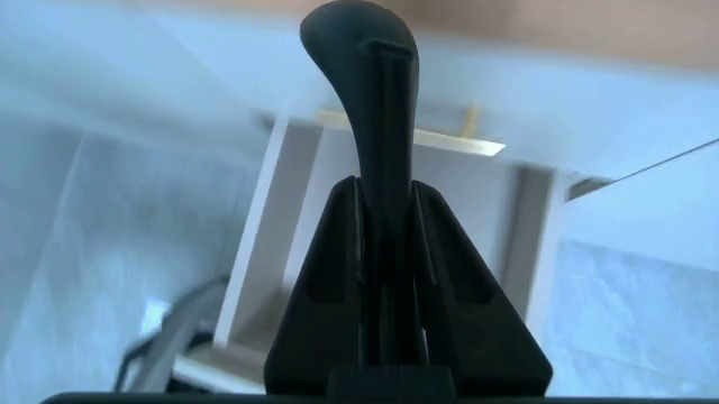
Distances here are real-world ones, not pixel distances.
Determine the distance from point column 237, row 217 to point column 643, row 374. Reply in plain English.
Best guess: 95.1 cm.
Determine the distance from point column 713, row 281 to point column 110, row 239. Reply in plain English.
Best guess: 141.0 cm.
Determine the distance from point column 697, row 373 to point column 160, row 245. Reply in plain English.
Best guess: 123.7 cm.
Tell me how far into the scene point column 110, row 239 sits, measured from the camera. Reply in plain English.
About 100.0 cm.
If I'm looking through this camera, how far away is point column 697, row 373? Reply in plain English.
Maybe 72.2 cm.
